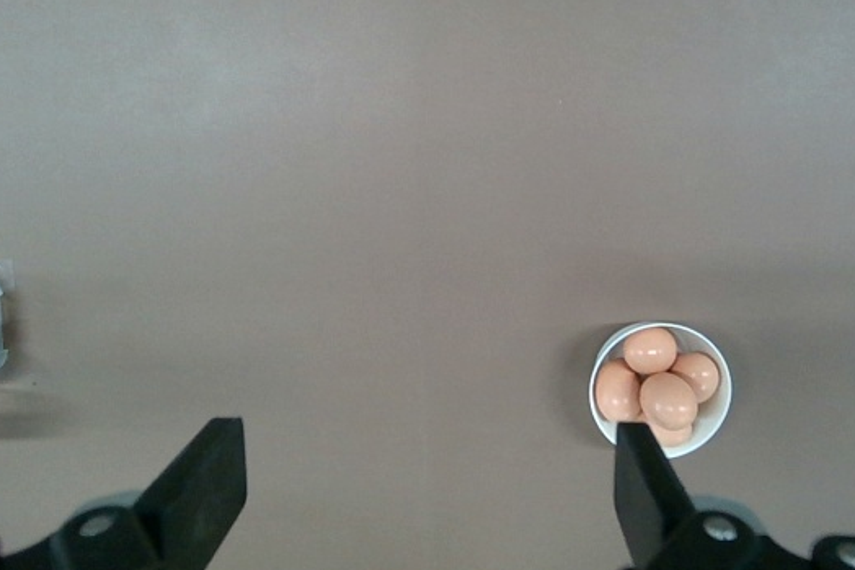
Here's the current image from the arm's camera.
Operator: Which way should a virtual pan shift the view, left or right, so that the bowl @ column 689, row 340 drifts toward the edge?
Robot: Left
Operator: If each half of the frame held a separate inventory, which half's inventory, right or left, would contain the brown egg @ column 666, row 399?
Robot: Right
